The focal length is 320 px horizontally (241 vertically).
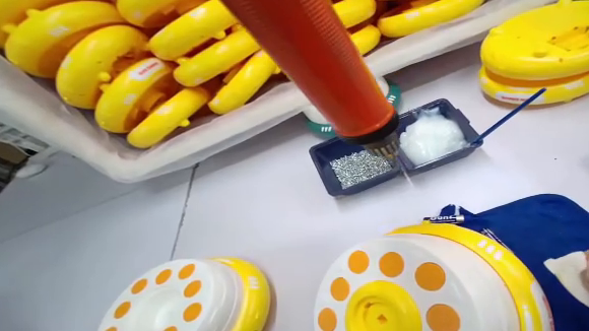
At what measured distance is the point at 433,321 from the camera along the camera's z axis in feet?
0.546

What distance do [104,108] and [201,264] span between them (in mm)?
374

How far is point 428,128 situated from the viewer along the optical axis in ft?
1.397

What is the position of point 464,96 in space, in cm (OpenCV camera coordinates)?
(29.6, -16.8, 53.0)

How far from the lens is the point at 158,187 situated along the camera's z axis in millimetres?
827

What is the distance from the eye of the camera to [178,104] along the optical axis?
2.042 ft

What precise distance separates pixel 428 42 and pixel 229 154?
48.9 centimetres

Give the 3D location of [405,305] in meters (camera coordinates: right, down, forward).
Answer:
(0.069, 0.122, 0.188)

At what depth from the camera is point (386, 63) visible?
49.7cm

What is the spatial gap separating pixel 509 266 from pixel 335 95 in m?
0.182

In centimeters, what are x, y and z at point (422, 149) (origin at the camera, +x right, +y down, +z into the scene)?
(17.0, -3.2, 41.1)

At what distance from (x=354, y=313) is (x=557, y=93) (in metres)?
0.428

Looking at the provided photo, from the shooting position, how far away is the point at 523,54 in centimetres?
35.2

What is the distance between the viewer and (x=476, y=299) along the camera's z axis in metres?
0.153

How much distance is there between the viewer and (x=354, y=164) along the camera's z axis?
0.486m

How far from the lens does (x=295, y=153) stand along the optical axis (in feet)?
2.104
